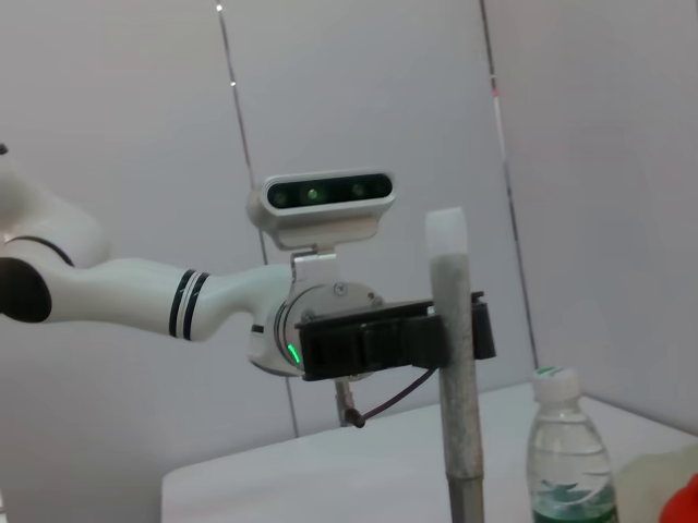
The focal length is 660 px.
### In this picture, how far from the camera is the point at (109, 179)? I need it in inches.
35.1

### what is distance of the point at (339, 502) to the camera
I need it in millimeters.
730

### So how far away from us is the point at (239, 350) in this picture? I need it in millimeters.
950

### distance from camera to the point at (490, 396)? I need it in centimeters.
103.0

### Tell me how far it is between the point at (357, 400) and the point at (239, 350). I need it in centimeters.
19.8

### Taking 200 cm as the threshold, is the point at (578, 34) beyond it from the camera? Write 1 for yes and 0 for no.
0

